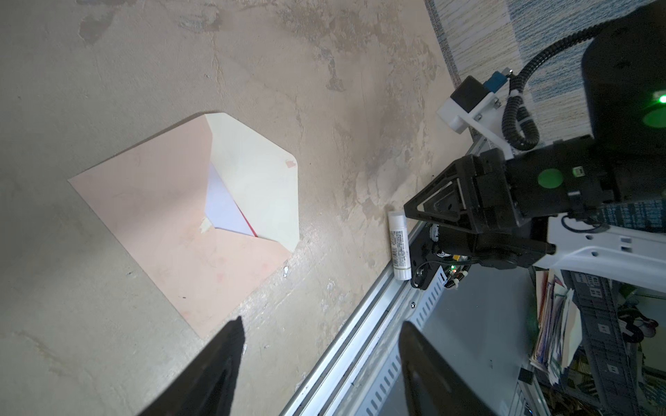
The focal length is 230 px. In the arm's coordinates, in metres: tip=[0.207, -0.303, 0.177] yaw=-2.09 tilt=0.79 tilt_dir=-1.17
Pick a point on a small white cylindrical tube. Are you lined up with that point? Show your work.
Small white cylindrical tube: pixel (399, 233)
Spot straight below the gripper: (230, 277)
Error right in the image ≈ 0.232 m
Error up in the image ≈ 0.041 m
Image right, in the arm's axes = (cos(yaw), sin(yaw)) = (cos(-2.09), sin(-2.09)) = (-0.496, -0.868)
Image up, in the arm's axes = (-sin(yaw), cos(yaw)) = (0.868, -0.496)
Move = error right * image right + error up * image up = 0.232 * (-0.496, -0.868) + 0.041 * (0.868, -0.496) = (-0.079, -0.222) m
Target = tip + move = (0.207, -0.303) + (-0.079, -0.222) = (0.128, -0.525) m
Length of the move = sqrt((-0.079)^2 + (-0.222)^2) = 0.236 m
Lined up (within 0.02 m)? 0.236 >= 0.02, so no
